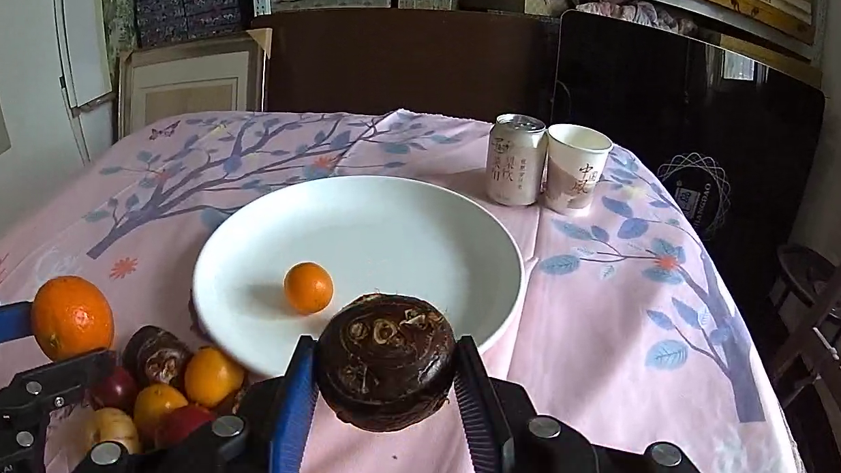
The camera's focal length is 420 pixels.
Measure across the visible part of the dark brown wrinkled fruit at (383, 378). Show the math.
True size ≈ 4.0 cm
Edges: (380, 432), (389, 294)
Size in pixels = sqrt((389 - 380)^2 + (432 - 294)^2) = 138 px
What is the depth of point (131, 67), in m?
1.246
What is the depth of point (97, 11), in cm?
110.4
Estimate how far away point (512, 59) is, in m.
1.059
